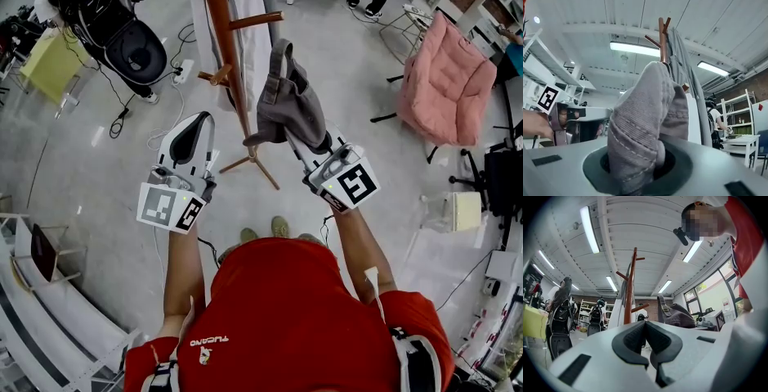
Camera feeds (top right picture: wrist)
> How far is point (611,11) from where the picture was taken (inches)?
About 45.3 in.
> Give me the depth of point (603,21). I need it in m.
About 1.362 m.
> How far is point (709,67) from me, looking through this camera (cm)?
About 201.0 cm.
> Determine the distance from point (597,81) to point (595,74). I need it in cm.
About 68.5 cm.
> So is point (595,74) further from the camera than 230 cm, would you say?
Yes.
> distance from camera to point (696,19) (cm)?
About 118.2 cm.
